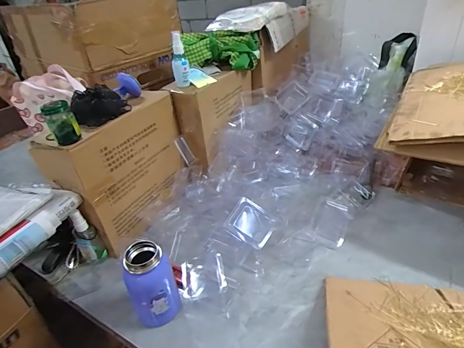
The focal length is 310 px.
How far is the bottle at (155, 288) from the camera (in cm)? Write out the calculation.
Endpoints: (135, 241), (166, 324)
Actual size ≈ 14.3 cm
Size in pixels = √((166 - 135)² + (324 - 241)²) = 89 px
Depth = focal length · actual size / size in pixels = 310 · 14.3 / 89 = 49.8 cm
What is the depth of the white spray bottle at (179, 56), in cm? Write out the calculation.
Endpoints: (178, 31), (179, 87)
Actual size ≈ 12.9 cm
Size in pixels = √((179 - 178)² + (87 - 31)²) = 56 px
Depth = focal length · actual size / size in pixels = 310 · 12.9 / 56 = 71.4 cm
